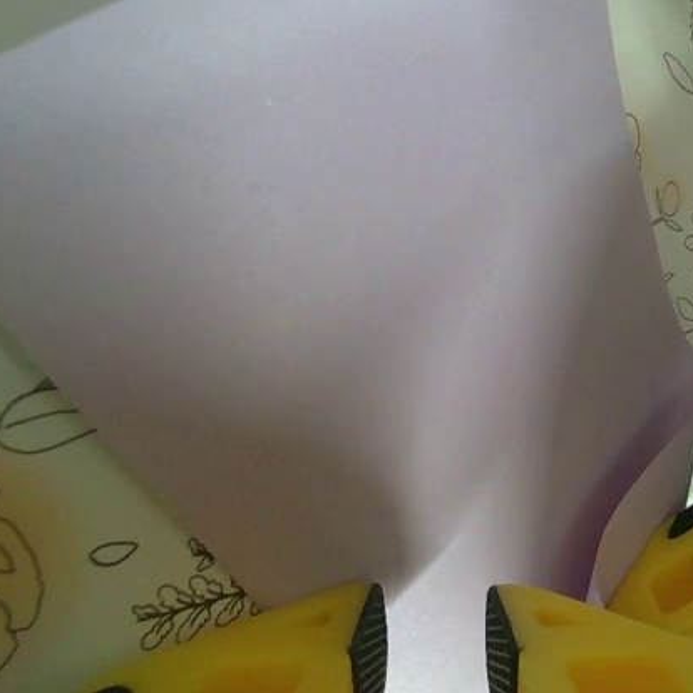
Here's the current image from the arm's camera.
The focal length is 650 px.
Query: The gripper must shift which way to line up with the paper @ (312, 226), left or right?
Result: Going by the photo, left.
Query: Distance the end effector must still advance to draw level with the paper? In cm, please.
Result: Approximately 0.8 cm.
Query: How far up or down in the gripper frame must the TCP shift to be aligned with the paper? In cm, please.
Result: Target offset 5.4 cm up.
